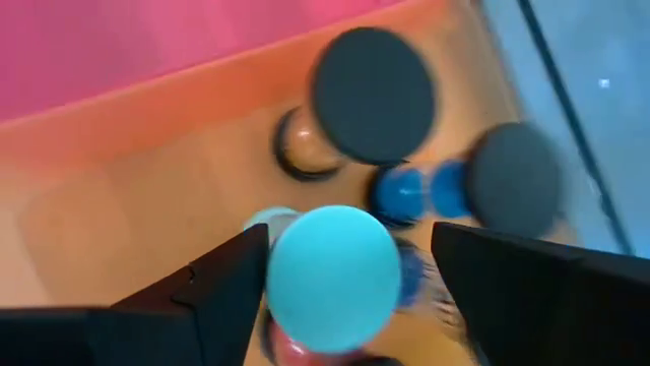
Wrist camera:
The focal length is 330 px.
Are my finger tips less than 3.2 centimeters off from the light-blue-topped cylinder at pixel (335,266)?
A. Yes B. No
A
